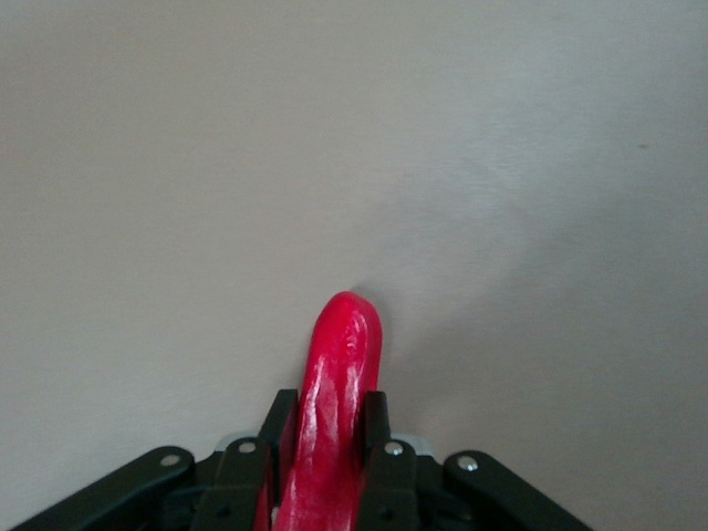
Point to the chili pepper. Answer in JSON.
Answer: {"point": [333, 410]}
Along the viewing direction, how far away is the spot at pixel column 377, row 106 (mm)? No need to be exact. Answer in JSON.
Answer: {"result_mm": 200}
